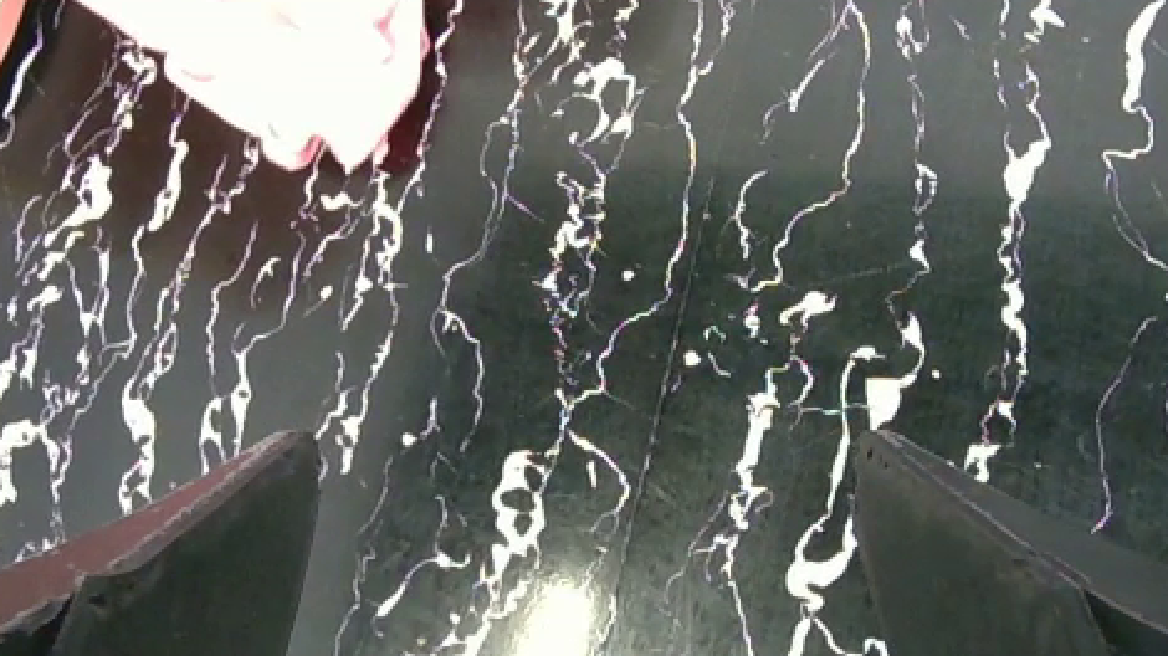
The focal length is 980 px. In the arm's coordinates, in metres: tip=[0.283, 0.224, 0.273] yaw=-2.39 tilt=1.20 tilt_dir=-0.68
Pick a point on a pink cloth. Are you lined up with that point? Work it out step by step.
Pink cloth: pixel (294, 36)
Where the gripper would land, going straight down: (804, 568)
Error right in the image ~ -0.216 m
Error up in the image ~ 0.252 m
Image right, in the arm's axes = (cos(yaw), sin(yaw)) = (cos(-2.39), sin(-2.39)) = (-0.731, -0.683)
Image up, in the arm's axes = (-sin(yaw), cos(yaw)) = (0.683, -0.731)
Move = error right * image right + error up * image up = -0.216 * (-0.731, -0.683) + 0.252 * (0.683, -0.731) = (0.330, -0.037) m
Target = tip + move = (0.283, 0.224) + (0.330, -0.037) = (0.613, 0.187) m
Length of the move = sqrt(0.330**2 + (-0.037)**2) = 0.332 m
Lined up (within 0.02 m)? 0.332 >= 0.02, so no
